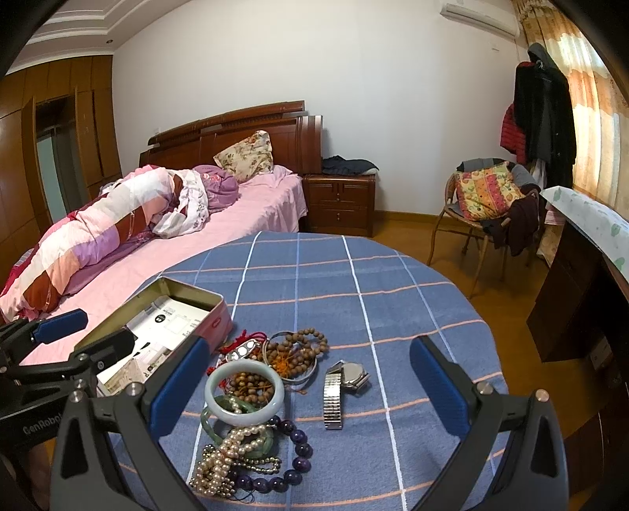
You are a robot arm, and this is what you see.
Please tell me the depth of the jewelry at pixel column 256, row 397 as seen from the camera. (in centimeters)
21.1 cm.
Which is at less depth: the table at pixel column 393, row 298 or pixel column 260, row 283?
The table at pixel column 393, row 298.
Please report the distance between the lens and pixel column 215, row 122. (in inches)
69.6 in.
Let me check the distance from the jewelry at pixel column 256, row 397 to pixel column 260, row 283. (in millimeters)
205 mm.
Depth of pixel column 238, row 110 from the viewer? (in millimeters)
1733 mm.
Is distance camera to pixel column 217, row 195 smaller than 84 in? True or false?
True.
